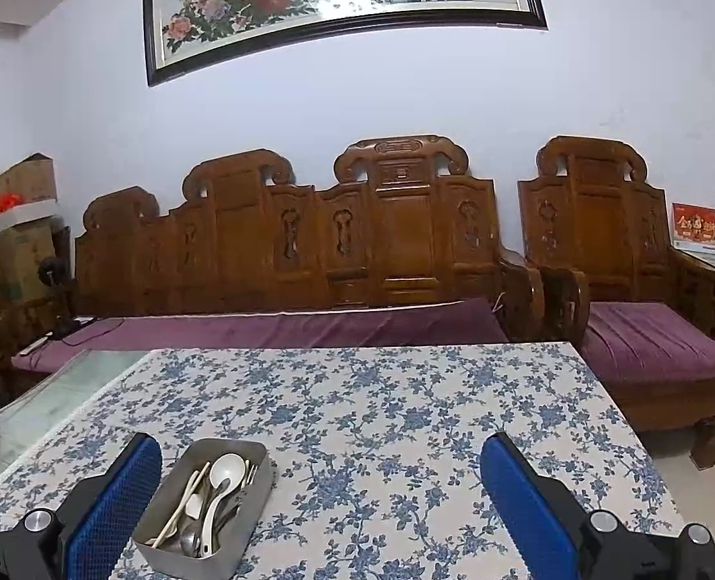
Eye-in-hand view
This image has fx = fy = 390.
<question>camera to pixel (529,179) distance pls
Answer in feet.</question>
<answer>4.7</answer>
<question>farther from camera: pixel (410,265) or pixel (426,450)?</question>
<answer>pixel (410,265)</answer>
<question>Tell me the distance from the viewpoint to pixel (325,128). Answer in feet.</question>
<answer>5.0</answer>
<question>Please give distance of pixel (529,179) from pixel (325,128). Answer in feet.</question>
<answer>2.8</answer>
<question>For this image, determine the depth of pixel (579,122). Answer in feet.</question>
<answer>4.3</answer>
